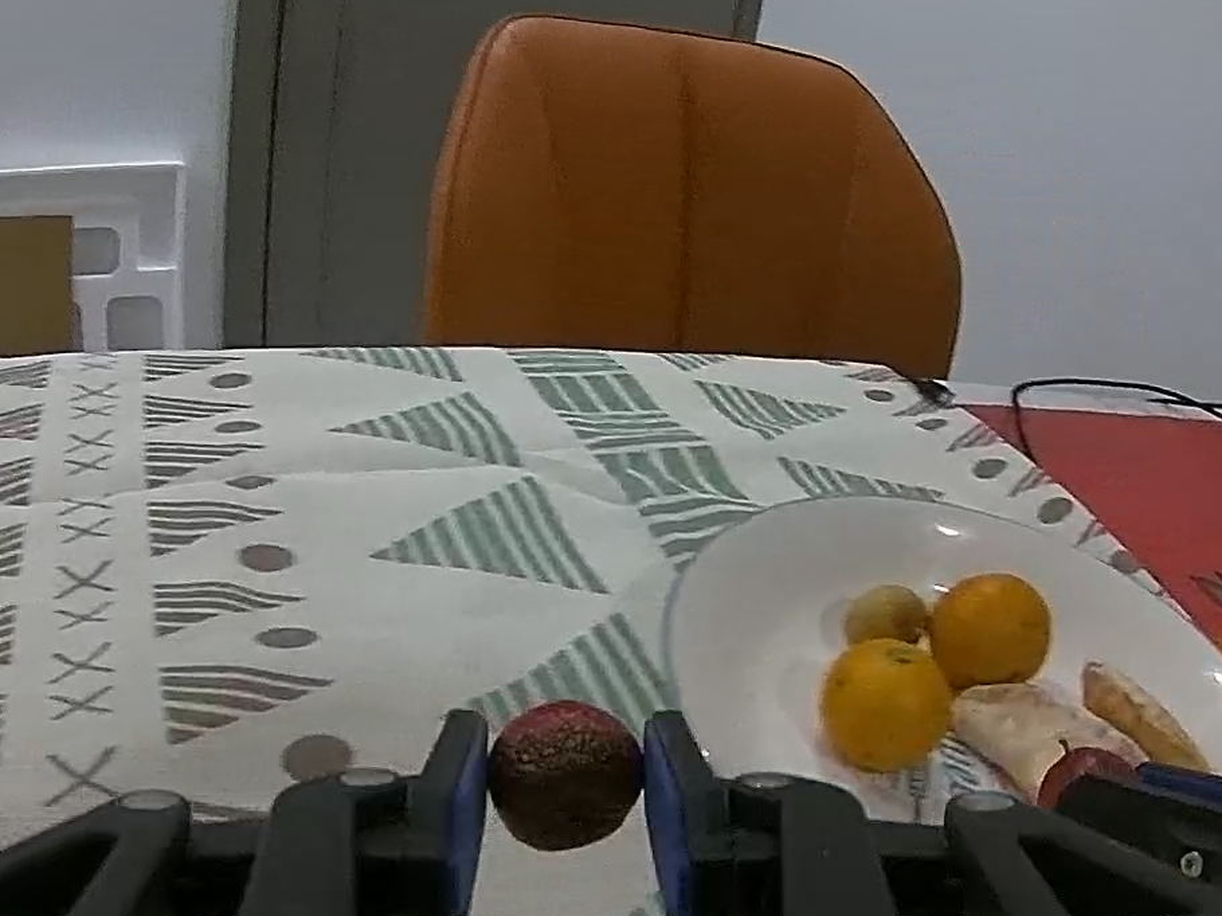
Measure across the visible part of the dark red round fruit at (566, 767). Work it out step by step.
True span: about 2.1 cm
Edge pixels: (566, 700), (566, 850)
Apparent span = 850 - 700 = 150 px
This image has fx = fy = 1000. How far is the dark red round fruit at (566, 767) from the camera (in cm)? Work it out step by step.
Distance from the camera = focal length * true span / apparent span = 1000 * 2.1 / 150 = 14.0 cm
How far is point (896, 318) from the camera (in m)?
0.82
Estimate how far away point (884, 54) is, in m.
1.33
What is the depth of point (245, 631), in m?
0.29
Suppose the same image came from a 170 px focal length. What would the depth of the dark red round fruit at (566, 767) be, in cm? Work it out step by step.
Distance from the camera = focal length * true span / apparent span = 170 * 2.1 / 150 = 2.4 cm
